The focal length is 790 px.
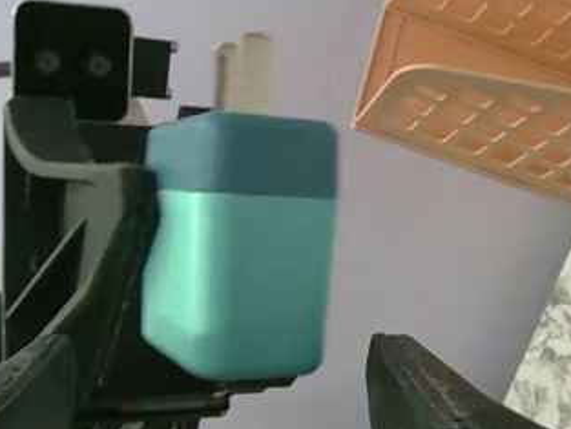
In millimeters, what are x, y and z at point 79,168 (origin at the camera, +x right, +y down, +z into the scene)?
(-47, -10, 180)

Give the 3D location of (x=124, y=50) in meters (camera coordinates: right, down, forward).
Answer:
(-0.059, -0.060, 0.290)

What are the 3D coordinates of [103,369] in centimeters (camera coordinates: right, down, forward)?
(-4.4, 3.8, 18.9)

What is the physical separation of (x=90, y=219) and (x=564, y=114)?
28.1 centimetres

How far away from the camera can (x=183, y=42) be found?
2.352 ft

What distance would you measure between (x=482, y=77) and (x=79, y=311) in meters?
0.262

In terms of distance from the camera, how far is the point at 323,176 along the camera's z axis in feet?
0.450

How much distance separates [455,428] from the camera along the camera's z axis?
0.095m

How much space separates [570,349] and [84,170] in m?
0.587

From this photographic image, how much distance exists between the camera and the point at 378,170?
0.751 metres

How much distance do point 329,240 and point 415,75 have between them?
269mm

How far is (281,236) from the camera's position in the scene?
134mm

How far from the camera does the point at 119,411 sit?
21.0 centimetres

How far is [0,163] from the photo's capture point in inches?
28.19

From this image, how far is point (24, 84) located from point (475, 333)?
1.967 feet

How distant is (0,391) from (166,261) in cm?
4.4

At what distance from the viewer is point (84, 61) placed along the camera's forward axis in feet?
0.935

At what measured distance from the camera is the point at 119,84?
29.1 cm
